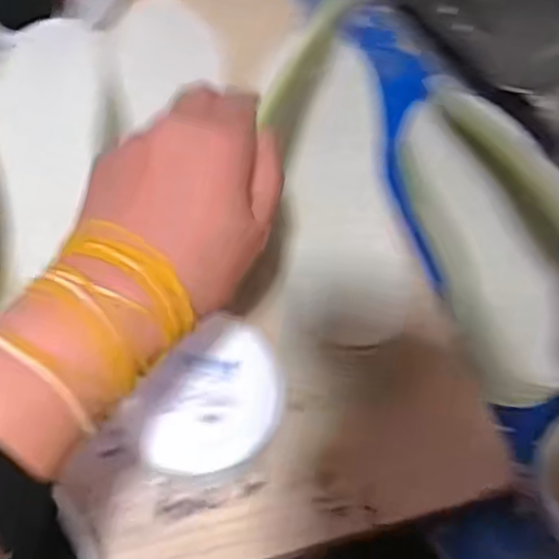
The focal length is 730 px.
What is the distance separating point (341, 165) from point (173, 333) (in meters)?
0.28

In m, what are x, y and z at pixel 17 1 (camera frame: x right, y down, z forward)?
(-0.240, -0.256, 0.654)

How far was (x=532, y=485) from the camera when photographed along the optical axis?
1.674 ft

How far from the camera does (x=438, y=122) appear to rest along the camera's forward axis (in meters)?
0.60

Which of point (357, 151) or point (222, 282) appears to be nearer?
point (222, 282)

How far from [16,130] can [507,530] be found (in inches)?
17.47

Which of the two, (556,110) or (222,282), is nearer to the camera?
(222,282)

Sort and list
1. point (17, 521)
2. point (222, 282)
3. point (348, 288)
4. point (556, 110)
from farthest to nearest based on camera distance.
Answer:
point (556, 110), point (348, 288), point (17, 521), point (222, 282)

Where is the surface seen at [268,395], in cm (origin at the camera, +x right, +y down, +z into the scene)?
(-0.7, 7.0, 44.5)

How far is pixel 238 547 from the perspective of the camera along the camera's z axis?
458mm

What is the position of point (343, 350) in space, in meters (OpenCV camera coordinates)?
(0.038, 0.043, 0.453)

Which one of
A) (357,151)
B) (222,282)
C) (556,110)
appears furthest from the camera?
(556,110)

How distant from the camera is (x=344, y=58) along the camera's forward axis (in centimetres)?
55.8

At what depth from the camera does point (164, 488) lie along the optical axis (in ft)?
1.54

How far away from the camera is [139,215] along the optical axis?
10.61 inches

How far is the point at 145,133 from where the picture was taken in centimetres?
28.2

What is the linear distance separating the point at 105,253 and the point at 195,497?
0.26 m

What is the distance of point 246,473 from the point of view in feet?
1.54

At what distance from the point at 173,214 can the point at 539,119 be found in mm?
512

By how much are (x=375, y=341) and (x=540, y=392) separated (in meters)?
0.14

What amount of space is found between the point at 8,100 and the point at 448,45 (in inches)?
17.52

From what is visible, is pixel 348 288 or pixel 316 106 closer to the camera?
pixel 348 288

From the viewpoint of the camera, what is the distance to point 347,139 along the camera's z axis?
1.725 feet
